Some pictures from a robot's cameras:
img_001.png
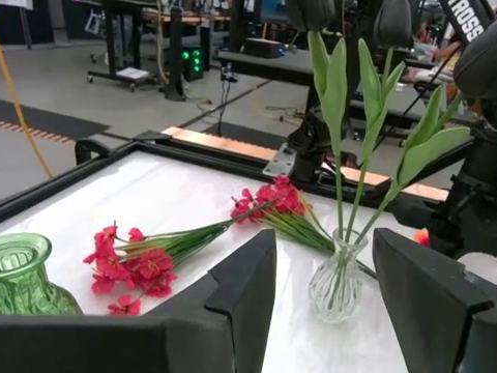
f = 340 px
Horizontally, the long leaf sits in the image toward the right.
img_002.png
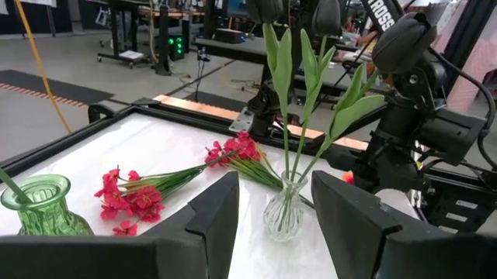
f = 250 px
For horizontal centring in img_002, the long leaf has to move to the left.
